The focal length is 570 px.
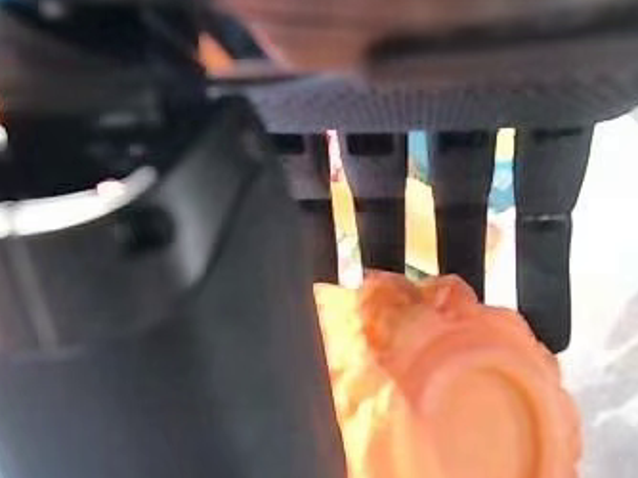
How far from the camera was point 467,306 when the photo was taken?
0.12 metres

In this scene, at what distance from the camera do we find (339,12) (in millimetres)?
52

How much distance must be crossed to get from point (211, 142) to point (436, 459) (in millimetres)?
73

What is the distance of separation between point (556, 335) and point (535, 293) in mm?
12

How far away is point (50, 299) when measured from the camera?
0.05 metres

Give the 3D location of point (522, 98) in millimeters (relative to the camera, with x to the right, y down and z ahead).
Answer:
(27, -18, 74)

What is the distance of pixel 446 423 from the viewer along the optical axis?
0.341ft

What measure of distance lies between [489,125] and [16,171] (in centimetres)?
6.2

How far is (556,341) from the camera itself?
131 millimetres

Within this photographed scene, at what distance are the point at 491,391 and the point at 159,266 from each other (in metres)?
0.08

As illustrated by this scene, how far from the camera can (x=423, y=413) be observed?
101mm

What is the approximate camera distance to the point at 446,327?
0.11m

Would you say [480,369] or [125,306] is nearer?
[125,306]

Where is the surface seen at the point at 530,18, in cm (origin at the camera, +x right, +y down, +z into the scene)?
(1.9, -2.0, 5.1)

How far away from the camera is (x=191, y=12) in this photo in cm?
5.3

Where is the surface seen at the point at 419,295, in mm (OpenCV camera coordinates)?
(21, 12, 118)

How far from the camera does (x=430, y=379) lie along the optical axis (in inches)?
4.12

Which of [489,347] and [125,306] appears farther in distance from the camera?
[489,347]

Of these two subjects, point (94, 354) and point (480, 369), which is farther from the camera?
point (480, 369)

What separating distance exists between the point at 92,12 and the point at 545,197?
0.09 m
